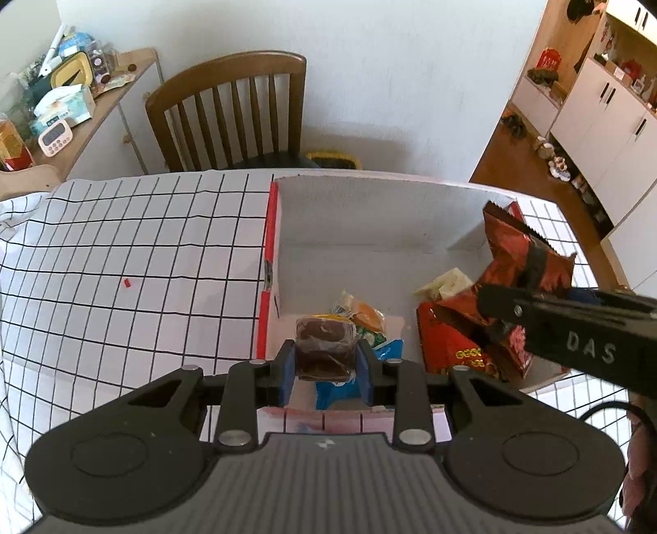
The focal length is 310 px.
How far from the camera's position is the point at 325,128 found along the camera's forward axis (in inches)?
41.95

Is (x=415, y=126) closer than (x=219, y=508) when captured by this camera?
No

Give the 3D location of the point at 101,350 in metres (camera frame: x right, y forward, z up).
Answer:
(-0.269, 0.290, -0.092)

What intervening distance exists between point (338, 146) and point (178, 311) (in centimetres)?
100.9

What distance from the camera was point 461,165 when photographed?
1.24m

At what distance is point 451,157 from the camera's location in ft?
3.95

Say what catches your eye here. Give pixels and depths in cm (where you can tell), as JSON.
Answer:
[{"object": "small clear-wrapped brown cake", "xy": [325, 345]}, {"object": "red cardboard box", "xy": [269, 242], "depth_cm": 25.5}, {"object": "red packet", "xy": [456, 349], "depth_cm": 26.6}, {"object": "tablecloth", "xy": [123, 267], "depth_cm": 34.7}, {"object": "wooden chair", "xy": [241, 67], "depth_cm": 65.6}, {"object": "side shelf", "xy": [102, 115], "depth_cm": 50.4}]

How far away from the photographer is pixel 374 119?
104.1cm

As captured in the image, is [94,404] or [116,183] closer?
[94,404]

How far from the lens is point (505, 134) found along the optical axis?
198.2cm

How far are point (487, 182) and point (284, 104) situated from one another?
1397 millimetres

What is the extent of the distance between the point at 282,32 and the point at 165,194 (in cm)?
69.3

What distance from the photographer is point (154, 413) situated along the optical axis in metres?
0.06

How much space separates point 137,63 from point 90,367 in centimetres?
89.9

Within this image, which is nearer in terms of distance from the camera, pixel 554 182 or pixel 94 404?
pixel 94 404

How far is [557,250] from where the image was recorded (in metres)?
0.42

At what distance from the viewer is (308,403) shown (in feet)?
0.95

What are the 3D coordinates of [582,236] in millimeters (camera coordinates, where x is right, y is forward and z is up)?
(1723, 1510, 247)
